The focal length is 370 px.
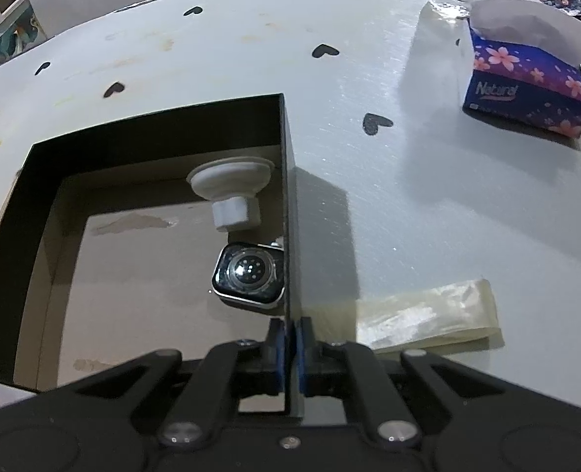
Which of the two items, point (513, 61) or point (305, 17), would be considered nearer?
point (513, 61)

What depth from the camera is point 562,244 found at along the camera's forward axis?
20.9 centimetres

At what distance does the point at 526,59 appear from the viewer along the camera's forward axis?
0.727 ft

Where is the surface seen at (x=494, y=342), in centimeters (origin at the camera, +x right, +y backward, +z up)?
(12.1, -18.8, -6.3)

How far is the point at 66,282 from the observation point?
240 millimetres

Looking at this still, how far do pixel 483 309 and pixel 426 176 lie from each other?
0.107 m

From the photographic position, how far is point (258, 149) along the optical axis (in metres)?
0.245

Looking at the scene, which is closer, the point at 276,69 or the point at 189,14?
the point at 276,69

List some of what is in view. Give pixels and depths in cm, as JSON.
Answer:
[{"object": "black cardboard box", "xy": [9, 239], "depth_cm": 19.8}]

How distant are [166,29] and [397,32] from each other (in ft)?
0.951

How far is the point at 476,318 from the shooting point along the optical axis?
0.182 m

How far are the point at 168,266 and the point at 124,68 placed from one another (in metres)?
0.285

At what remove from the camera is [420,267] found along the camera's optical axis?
0.711ft

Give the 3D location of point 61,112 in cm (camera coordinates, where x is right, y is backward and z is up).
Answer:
(-27.0, -35.4, 14.5)

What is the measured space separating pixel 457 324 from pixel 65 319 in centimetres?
25.8

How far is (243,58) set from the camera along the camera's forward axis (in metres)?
0.344

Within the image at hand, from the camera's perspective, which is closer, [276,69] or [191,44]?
[276,69]

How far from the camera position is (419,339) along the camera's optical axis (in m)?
0.182
